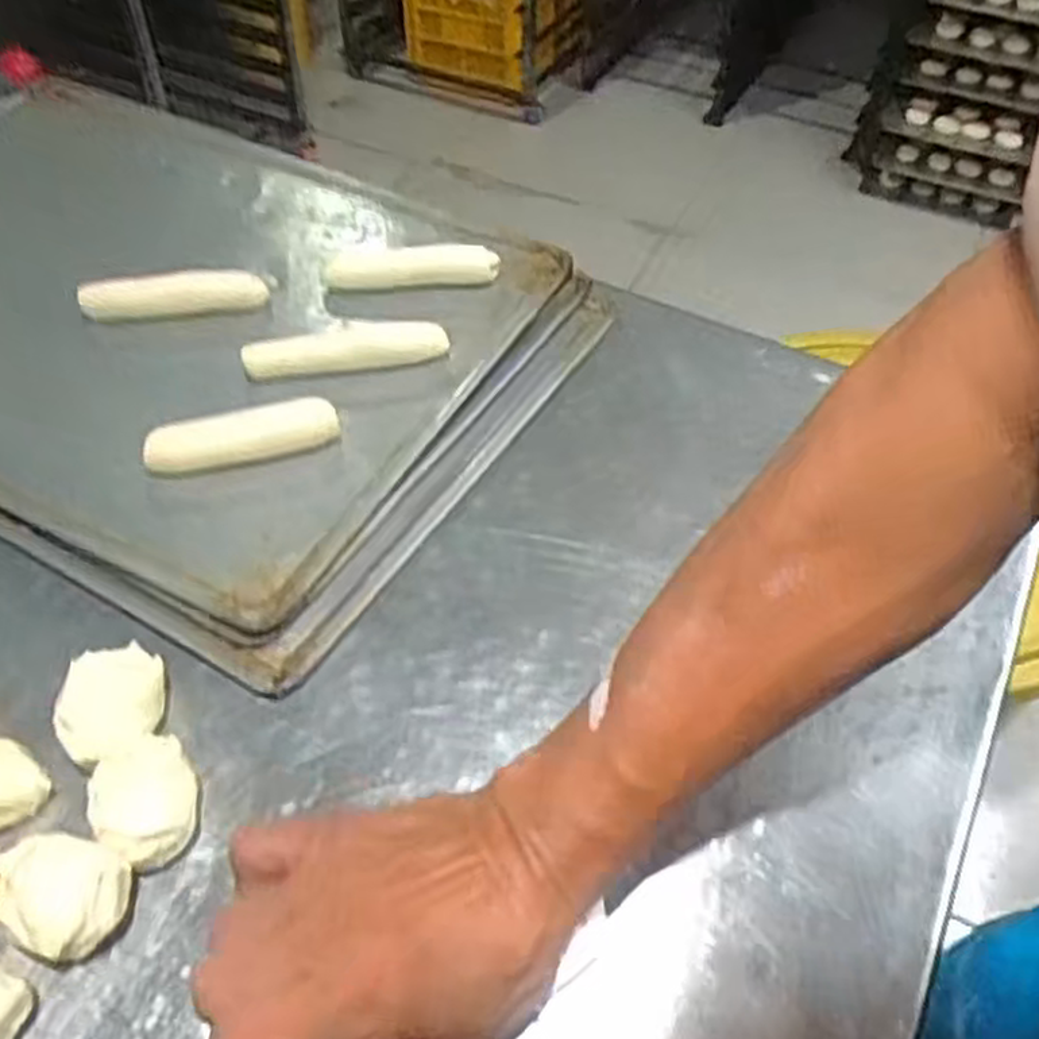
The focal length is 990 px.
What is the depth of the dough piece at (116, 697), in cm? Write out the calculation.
Opposite edges: (90, 650), (90, 769)
Physical size ≈ 5.2 cm
Size in pixels = 769 − 650 = 119 px
Distance from the camera = focal length × physical size / size in pixels = 990 × 5.2 / 119 = 43.3 cm
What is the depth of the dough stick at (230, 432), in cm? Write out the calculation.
Opposite edges: (141, 459), (340, 419)
Physical size ≈ 10.6 cm
Size in pixels = √((340 − 141)² + (459 − 419)²) = 203 px
Distance from the camera = focal length × physical size / size in pixels = 990 × 10.6 / 203 = 51.7 cm
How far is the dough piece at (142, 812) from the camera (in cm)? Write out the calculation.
Opposite edges: (144, 737), (144, 873)
Physical size ≈ 5.5 cm
Size in pixels = 873 − 737 = 136 px
Distance from the camera = focal length × physical size / size in pixels = 990 × 5.5 / 136 = 40.0 cm
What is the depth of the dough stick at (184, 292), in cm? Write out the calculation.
Opposite edges: (78, 304), (268, 285)
Physical size ≈ 11.5 cm
Size in pixels = √((268 − 78)² + (304 − 285)²) = 191 px
Distance from the camera = focal length × physical size / size in pixels = 990 × 11.5 / 191 = 59.6 cm
